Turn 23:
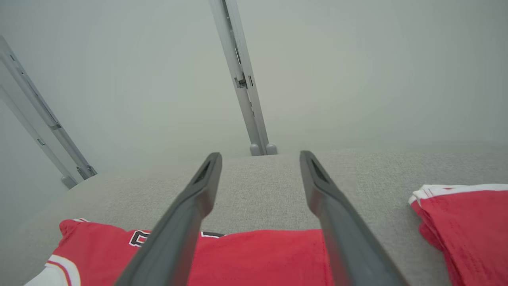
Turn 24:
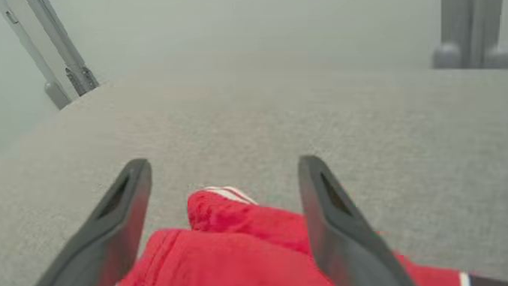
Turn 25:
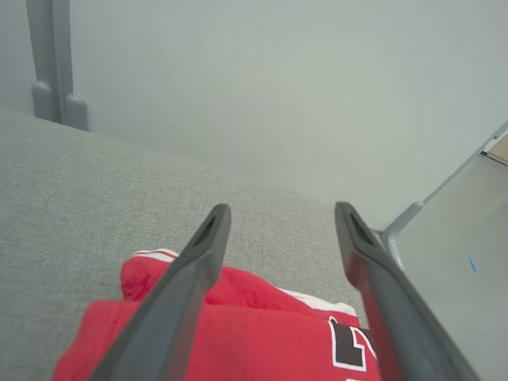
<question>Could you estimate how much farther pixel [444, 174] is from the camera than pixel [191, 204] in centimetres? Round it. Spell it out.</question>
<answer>Forty-one centimetres</answer>
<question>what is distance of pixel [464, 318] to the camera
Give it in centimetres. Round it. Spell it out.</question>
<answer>Ninety-three centimetres</answer>
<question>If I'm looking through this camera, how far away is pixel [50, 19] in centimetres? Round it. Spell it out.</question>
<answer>Forty-eight centimetres</answer>
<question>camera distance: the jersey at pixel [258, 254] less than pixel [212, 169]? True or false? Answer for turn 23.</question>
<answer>False</answer>
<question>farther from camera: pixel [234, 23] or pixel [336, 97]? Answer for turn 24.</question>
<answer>Pixel [234, 23]</answer>
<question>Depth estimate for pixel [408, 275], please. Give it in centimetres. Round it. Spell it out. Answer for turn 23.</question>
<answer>Eighteen centimetres</answer>
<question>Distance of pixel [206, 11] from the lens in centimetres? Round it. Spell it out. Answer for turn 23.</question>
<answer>Sixty centimetres</answer>
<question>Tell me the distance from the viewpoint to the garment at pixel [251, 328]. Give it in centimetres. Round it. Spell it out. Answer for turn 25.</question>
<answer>Fifteen centimetres</answer>
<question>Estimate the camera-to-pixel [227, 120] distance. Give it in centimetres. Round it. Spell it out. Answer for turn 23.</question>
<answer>Seventy-seven centimetres</answer>
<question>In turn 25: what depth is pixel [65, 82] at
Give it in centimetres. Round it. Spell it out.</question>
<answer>Fifty-five centimetres</answer>
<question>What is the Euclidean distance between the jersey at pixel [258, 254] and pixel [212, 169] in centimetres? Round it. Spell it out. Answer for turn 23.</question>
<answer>Seventeen centimetres</answer>
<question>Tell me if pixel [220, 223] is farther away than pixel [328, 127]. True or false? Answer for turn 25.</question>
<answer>False</answer>
